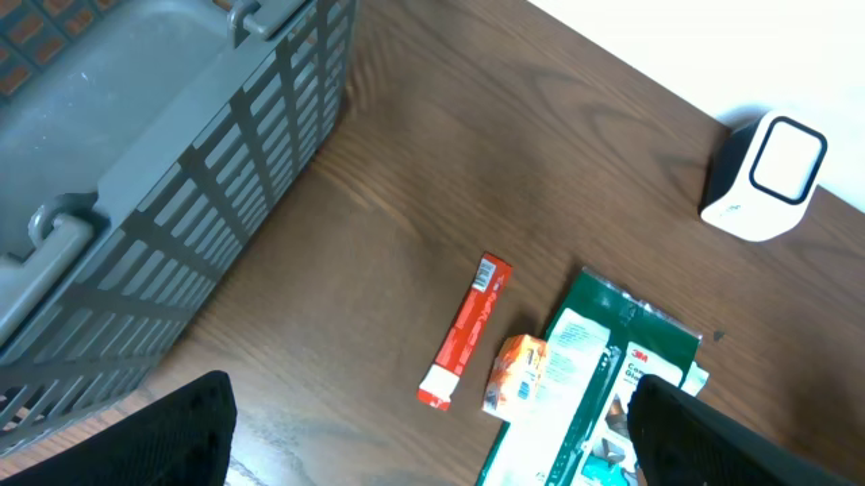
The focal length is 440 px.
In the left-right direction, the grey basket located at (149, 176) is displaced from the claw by 12.4 centimetres left.
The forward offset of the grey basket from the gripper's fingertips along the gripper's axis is 11.2 centimetres.
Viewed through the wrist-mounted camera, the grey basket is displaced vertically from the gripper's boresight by 1.5 centimetres up.
